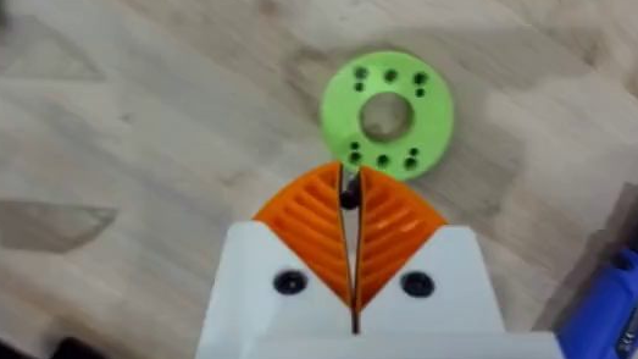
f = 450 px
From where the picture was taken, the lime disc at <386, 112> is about 31.2 cm away.
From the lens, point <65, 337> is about 39.6 cm away.
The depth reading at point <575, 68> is 29.6 cm.
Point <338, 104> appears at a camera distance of 30.3 cm.
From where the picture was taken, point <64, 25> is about 32.4 cm away.
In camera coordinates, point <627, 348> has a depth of 30.0 cm.
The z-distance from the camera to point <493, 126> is 31.2 cm.
